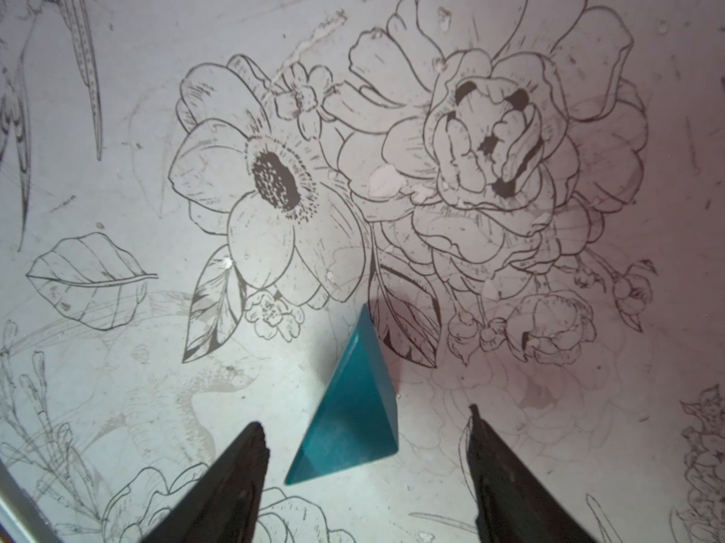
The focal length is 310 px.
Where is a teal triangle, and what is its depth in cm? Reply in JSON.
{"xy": [353, 414], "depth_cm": 9.6}
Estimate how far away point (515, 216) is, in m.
0.11
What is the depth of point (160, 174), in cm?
12.3
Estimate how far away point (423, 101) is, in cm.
11.1
